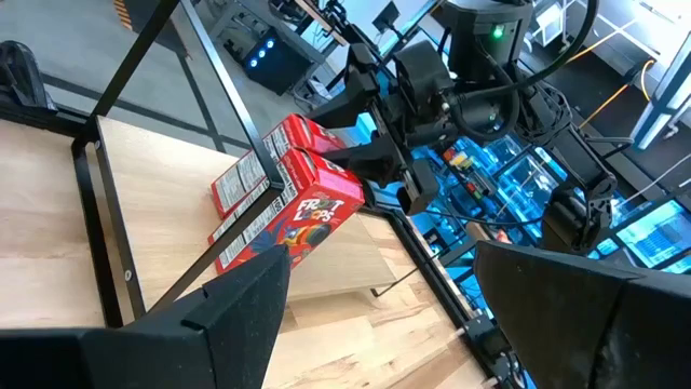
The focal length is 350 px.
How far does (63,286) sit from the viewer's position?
0.236 m

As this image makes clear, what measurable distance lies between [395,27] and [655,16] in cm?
120.9

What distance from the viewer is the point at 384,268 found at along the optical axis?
1.713 feet

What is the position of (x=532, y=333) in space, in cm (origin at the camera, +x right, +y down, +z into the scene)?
(4.1, 3.0, 7.7)

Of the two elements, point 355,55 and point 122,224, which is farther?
point 355,55

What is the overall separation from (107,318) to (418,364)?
415mm

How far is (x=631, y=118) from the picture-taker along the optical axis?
1863 mm

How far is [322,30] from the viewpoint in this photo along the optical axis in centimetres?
173.0

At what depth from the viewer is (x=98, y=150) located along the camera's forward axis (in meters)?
0.278

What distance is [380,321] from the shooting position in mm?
507

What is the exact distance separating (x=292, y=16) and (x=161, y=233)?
1.680 meters

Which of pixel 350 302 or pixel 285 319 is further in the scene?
pixel 350 302

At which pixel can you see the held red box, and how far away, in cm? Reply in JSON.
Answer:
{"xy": [308, 137], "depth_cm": 29.1}

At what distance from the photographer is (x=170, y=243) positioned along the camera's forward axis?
0.872ft

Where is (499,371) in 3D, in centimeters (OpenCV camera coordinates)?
(28.4, 32.8, 65.2)

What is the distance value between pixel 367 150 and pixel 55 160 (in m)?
0.264

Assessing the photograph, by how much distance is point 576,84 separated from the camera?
6.305 ft

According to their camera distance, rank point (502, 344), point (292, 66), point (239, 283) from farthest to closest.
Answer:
1. point (292, 66)
2. point (502, 344)
3. point (239, 283)
